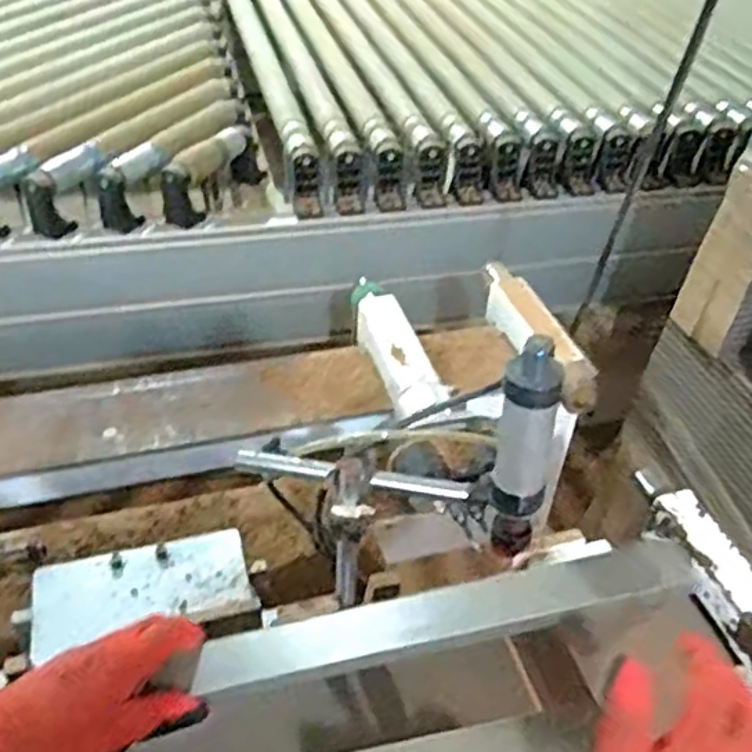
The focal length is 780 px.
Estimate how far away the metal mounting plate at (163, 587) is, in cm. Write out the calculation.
Edges: (30, 620), (247, 575)
Real size ≈ 25.0 cm
Size in pixels = √((247 − 30)² + (620 − 575)²) = 222 px
Depth = focal length × real size ÷ size in pixels = 780 × 25.0 ÷ 222 = 87.8 cm
